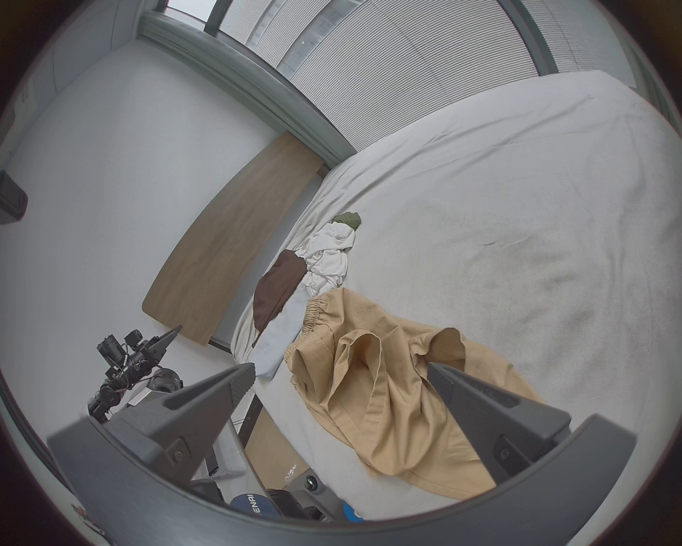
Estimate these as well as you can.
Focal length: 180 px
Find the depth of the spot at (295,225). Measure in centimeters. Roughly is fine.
About 106 cm from the camera.
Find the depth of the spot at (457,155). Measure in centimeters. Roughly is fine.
About 40 cm from the camera.
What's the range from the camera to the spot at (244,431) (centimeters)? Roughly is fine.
It's about 93 cm away.
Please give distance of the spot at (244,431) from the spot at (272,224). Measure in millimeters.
1401 mm
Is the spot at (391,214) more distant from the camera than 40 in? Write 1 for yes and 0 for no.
0
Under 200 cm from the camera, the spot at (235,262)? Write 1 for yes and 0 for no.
1
